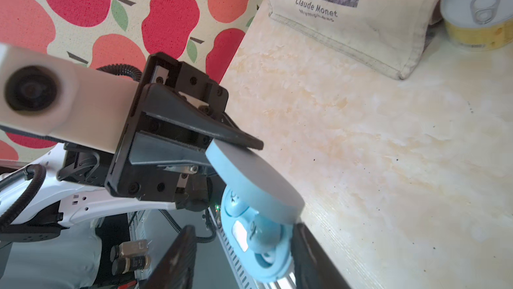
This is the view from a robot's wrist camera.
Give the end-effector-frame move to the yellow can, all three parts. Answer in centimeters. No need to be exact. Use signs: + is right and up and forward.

26, 8, 20

